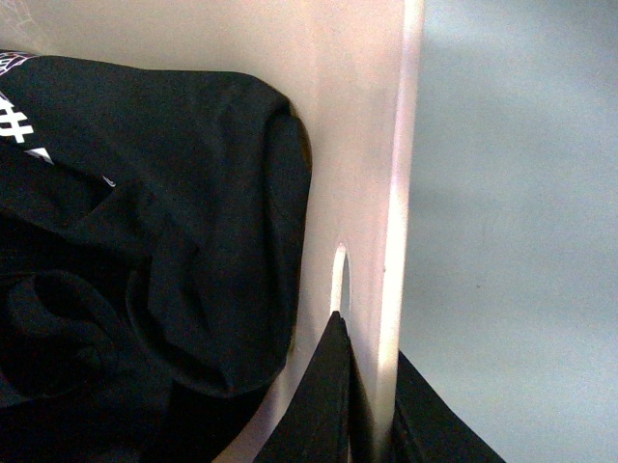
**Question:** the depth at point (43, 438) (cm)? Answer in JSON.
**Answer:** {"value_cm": 22.3}

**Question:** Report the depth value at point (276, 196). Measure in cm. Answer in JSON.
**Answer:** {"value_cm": 21.3}

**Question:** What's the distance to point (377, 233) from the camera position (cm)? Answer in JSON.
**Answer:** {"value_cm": 7.3}

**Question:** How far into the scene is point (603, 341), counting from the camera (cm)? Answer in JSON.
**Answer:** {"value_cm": 35.9}

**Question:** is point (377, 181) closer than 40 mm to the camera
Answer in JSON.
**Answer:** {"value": false}

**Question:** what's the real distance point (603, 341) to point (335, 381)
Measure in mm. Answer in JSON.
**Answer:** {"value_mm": 402}

